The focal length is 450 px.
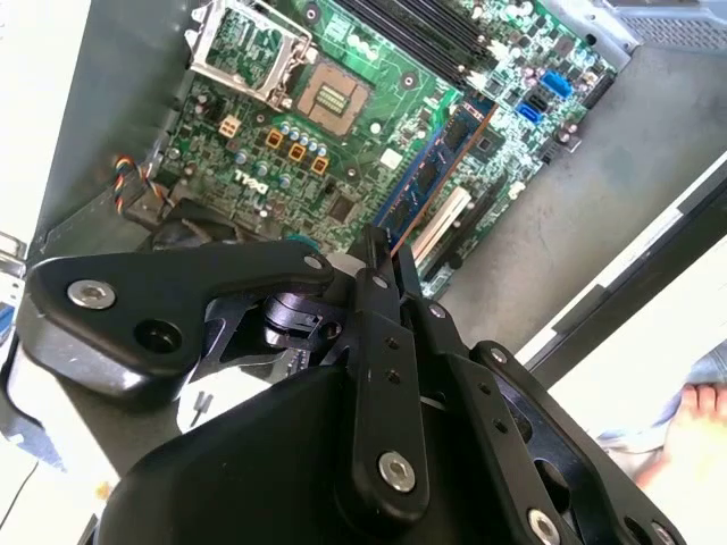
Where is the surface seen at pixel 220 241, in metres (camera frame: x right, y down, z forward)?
(-0.088, -0.019, 0.281)

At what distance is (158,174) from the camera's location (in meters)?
0.332

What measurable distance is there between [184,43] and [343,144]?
0.120 m

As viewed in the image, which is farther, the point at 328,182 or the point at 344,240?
the point at 344,240

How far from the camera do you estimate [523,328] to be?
28.0cm

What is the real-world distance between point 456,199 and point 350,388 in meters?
0.277

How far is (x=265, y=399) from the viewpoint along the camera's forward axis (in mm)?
74

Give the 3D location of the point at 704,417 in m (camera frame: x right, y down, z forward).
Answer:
(0.552, 0.235, 0.717)

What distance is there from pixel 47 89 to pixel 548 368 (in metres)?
0.256

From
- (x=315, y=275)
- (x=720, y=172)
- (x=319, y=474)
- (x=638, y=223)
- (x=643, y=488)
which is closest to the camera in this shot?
(x=319, y=474)

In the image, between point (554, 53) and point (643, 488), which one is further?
point (643, 488)

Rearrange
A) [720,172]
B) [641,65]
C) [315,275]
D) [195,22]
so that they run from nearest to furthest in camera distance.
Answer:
[315,275], [720,172], [195,22], [641,65]

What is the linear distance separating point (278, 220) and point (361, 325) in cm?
27.4

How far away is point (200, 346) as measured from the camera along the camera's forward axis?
7.2cm

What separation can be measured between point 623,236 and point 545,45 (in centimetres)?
14.1

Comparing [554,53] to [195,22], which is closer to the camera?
[195,22]

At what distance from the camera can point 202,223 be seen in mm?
285

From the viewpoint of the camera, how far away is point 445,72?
0.297 meters

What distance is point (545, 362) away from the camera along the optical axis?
9.05 inches

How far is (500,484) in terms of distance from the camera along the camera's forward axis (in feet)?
0.220

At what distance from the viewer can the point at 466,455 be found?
3.03 inches

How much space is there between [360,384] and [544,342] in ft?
0.586

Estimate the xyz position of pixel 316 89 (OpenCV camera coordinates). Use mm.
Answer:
(-31, -124, 304)
